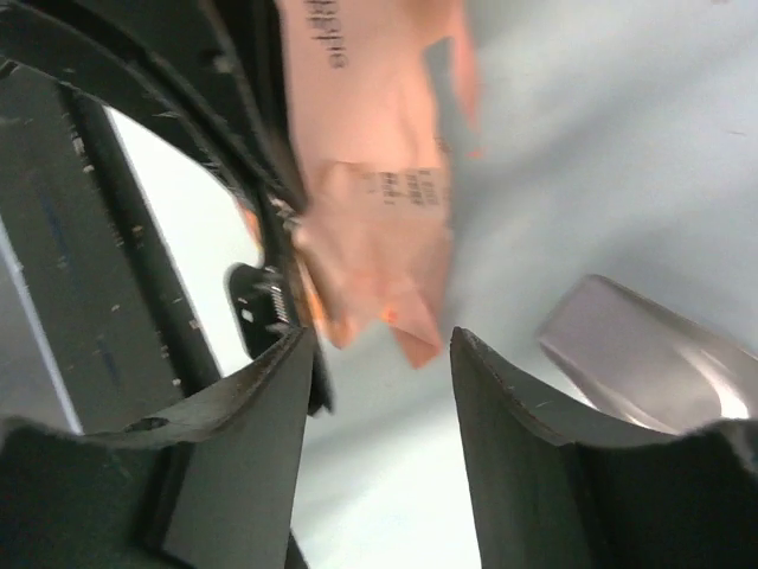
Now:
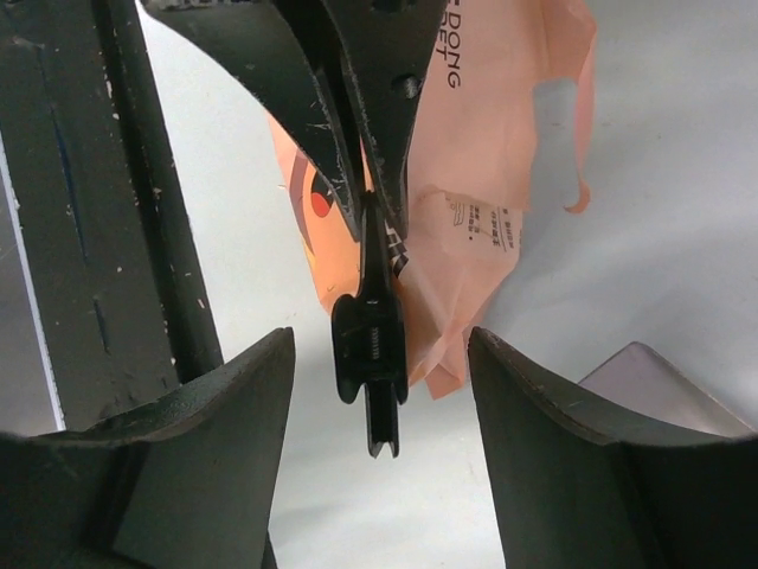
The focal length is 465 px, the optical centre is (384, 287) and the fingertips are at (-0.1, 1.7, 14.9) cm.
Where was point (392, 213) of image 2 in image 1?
[277, 186]
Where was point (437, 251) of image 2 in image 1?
[354, 220]
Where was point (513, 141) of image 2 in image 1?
[411, 105]
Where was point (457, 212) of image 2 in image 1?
[369, 181]
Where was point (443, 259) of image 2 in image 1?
[363, 225]
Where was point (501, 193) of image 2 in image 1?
[408, 155]
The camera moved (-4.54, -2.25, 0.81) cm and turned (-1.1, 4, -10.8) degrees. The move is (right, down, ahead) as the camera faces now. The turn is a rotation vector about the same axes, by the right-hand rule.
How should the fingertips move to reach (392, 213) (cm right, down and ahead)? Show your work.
Match in image 1: (277, 186)
Lens distortion: small
Corrected for the turn = (277, 186) rotated by (1.1, -4, 10.8) degrees = (264, 153)
Shift in x = 264 - 392 = -128 px
Pixels from centre = 264 - 384 = -120 px
Depth = (focal length · move right - pixels from centre · move ahead) / shift = (465 · (-4.54) - (-120) · 0.81) / (-128) = (-2111.1 - (-97.2)) / (-128) = -2013.9 / (-128) = 15.7 cm
Right of the camera = (x - centre x) · depth / focal length = (392 - 384) · 15.7 / 465 = 0.3 cm
Down from the camera = (y - centre y) · depth / focal length = (213 - 287) · 15.7 / 465 = -2.5 cm
From the fingertips = (right, down, depth) - fingertips = (0.3, -2.5, 15.7) - (-0.1, 1.7, 14.9) = (0.4, -4.2, 0.8) cm
Between the fingers? no
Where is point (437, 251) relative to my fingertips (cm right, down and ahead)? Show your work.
Match in image 1: (354, 220)
Lens distortion: small
Corrected for the turn = (354, 220) rotated by (1.1, -4, 10.8) degrees = (335, 203)
Shift in x = 335 - 437 = -102 px
Pixels from centre = 335 - 384 = -49 px
Depth = (focal length · move right - pixels from centre · move ahead) / shift = (465 · (-4.54) - (-49) · 0.81) / (-102) = (-2111.1 - (-39.69)) / (-102) = -2071.41 / (-102) = 20.3 cm
Right of the camera = (x - centre x) · depth / focal length = (437 - 384) · 20.3 / 465 = 2.3 cm
Down from the camera = (y - centre y) · depth / focal length = (251 - 287) · 20.3 / 465 = -1.6 cm
From the fingertips = (right, down, depth) - fingertips = (2.3, -1.6, 20.3) - (-0.1, 1.7, 14.9) = (2.4, -3.3, 5.4) cm
Between the fingers? no
